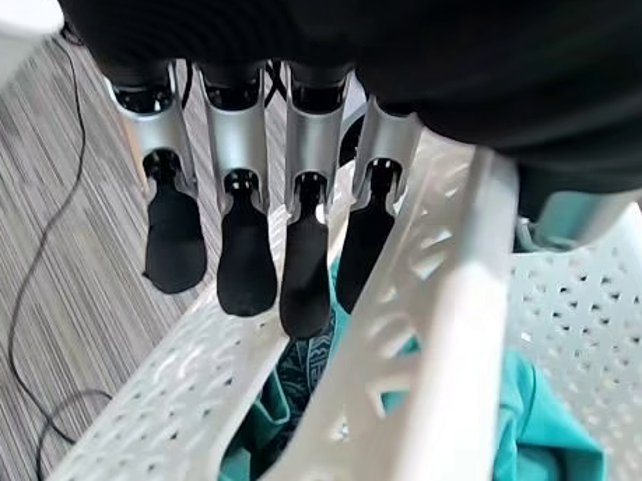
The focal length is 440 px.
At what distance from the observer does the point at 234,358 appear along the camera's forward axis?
0.148m

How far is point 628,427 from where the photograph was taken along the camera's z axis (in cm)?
22.9

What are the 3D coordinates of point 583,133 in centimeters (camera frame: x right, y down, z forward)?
(3.9, -1.6, 6.9)

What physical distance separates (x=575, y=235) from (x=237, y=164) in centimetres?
7.7

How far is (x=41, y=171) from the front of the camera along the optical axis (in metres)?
0.986

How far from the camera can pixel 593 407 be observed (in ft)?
0.760

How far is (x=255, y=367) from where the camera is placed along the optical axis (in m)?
0.139

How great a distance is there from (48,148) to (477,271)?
4.005ft

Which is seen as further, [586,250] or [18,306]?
[18,306]

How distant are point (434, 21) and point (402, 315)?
5.2 centimetres

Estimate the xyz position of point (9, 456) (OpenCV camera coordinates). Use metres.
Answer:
(-0.487, 0.339, 0.639)

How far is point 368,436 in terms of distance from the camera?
4.28 inches

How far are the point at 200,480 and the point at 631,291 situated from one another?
0.643 ft

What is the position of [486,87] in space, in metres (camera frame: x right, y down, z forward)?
(0.024, -0.022, 0.067)

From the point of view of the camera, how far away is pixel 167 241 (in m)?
0.108

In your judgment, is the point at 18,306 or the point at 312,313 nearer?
the point at 312,313

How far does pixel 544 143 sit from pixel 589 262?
0.159 meters

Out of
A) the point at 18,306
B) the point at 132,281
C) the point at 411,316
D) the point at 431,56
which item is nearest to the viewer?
the point at 431,56

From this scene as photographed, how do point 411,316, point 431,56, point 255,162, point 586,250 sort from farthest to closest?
1. point 586,250
2. point 255,162
3. point 411,316
4. point 431,56

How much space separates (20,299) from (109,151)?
56.6 centimetres

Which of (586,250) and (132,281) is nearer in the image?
(586,250)

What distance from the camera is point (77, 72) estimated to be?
1322 mm

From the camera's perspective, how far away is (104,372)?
821 millimetres
